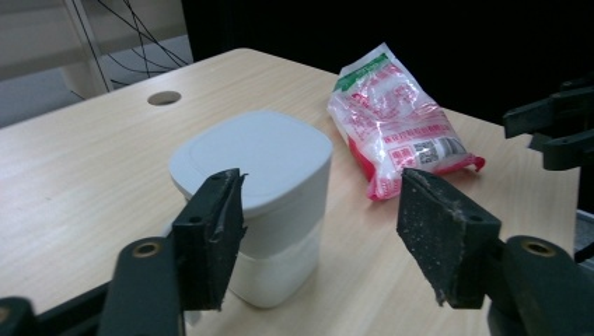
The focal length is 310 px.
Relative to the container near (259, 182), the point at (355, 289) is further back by 78 mm.
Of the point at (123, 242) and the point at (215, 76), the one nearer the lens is the point at (123, 242).
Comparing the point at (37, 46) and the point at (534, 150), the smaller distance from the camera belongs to the point at (534, 150).
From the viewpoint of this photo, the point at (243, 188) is 150 mm away.
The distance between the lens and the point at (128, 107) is 438 mm.
